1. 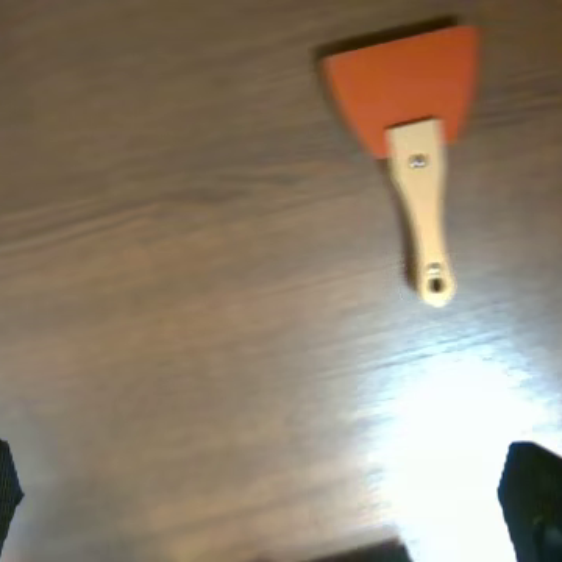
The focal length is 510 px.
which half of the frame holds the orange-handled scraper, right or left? right
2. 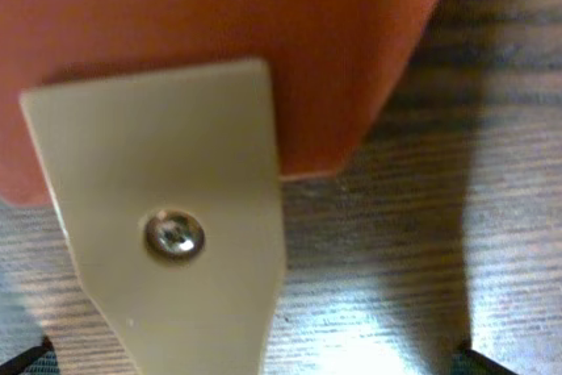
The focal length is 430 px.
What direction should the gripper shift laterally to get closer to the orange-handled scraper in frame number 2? left
